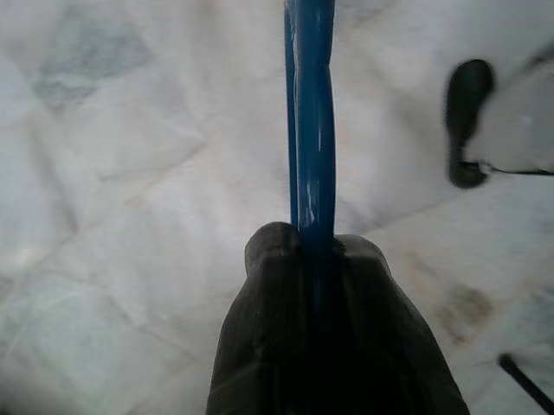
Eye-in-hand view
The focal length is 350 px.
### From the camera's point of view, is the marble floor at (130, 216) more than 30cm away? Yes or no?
Yes.

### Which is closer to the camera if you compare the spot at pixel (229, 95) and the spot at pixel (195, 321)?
spot at pixel (229, 95)

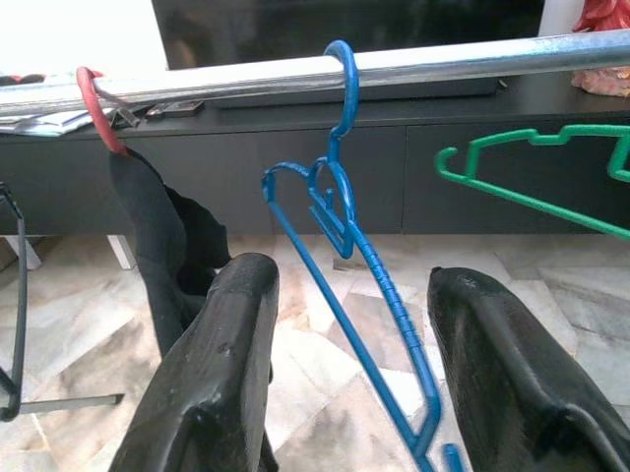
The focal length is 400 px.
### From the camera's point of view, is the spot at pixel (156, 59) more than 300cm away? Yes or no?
No.

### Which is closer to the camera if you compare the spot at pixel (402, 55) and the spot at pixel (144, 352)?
spot at pixel (402, 55)

